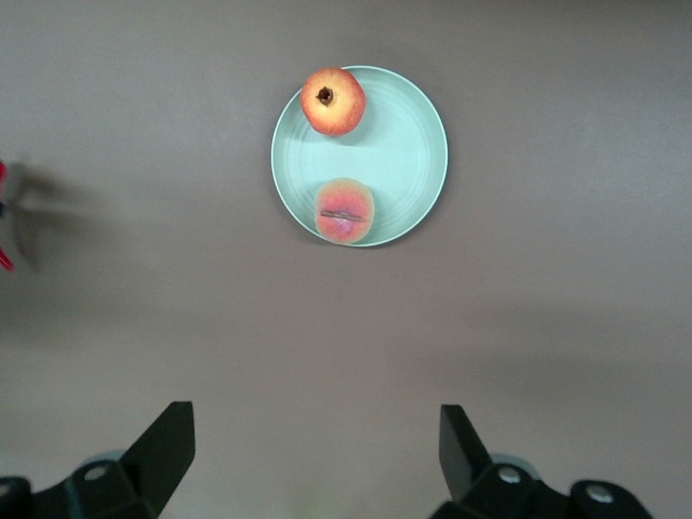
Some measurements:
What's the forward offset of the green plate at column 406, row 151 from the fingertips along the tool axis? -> 403 mm
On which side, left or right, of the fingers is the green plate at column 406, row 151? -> right
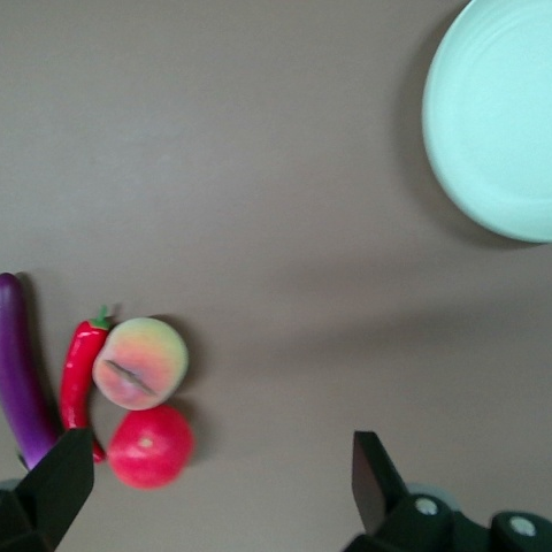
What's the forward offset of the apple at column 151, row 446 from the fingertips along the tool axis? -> 219 mm
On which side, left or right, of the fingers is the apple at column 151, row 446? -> left
